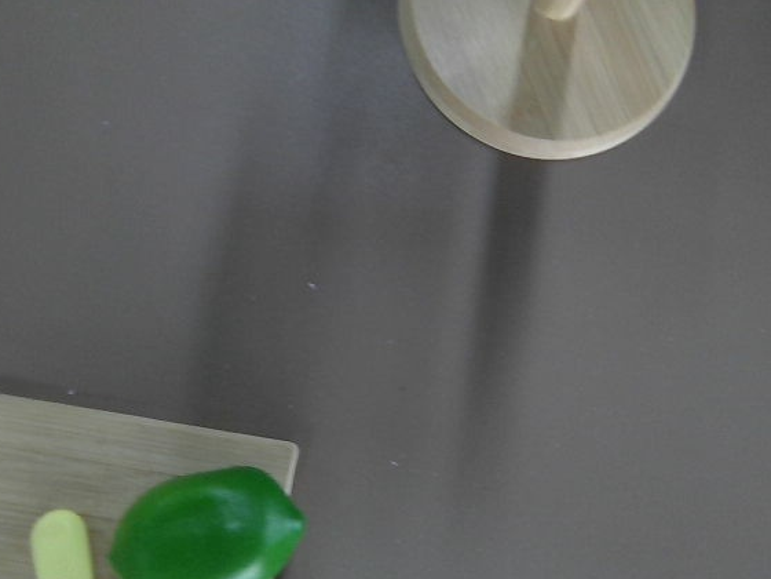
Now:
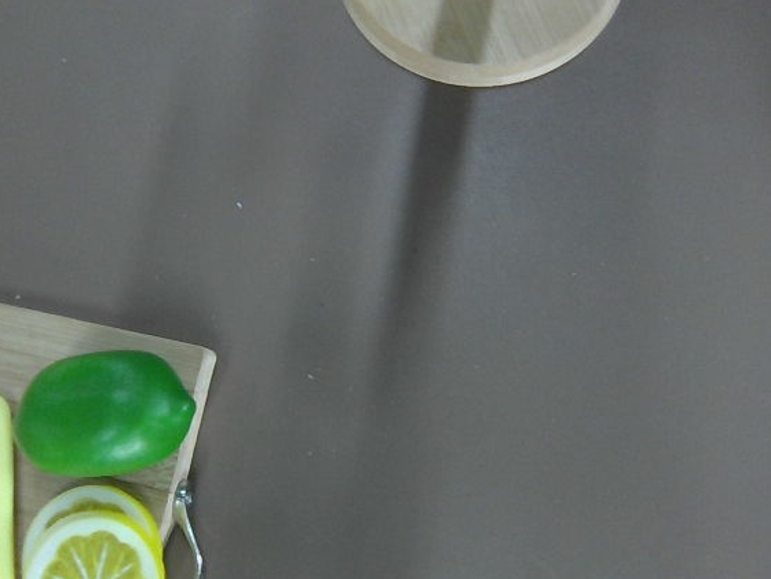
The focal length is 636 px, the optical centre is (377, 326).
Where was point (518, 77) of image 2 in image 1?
[589, 151]
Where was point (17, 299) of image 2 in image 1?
[70, 394]
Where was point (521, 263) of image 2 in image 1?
[598, 343]
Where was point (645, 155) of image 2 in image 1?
[710, 232]
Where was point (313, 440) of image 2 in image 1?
[401, 530]
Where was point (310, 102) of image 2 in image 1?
[379, 174]
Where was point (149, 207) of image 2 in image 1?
[213, 289]
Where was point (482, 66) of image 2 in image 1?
[558, 142]
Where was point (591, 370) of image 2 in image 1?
[667, 447]
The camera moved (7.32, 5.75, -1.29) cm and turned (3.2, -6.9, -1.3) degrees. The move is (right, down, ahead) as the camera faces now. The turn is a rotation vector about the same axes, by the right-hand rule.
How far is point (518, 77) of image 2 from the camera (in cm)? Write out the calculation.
In image 1: (589, 151)
Lens distortion: small
With the camera's turn undone = (589, 151) rotated by (-3.2, 6.9, 1.3) degrees = (678, 187)
Parallax in x = 678 - 518 = 160 px
Pixels from centre = 678 - 377 = 301 px
Depth = (focal length * move right - pixels from centre * move ahead) / parallax = (636 * 7.32 - 301 * (-1.29)) / 160 = (4655.52 - (-388.29)) / 160 = 5043.81 / 160 = 31.5 cm
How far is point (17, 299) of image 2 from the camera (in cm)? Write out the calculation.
In image 1: (70, 394)
Lens distortion: small
With the camera's turn undone = (70, 394) rotated by (-3.2, 6.9, 1.3) degrees = (156, 420)
Parallax in x = 156 - 17 = 139 px
Pixels from centre = 156 - 377 = -221 px
Depth = (focal length * move right - pixels from centre * move ahead) / parallax = (636 * 7.32 - (-221) * (-1.29)) / 139 = (4655.52 - 285.09) / 139 = 4370.43 / 139 = 31.4 cm
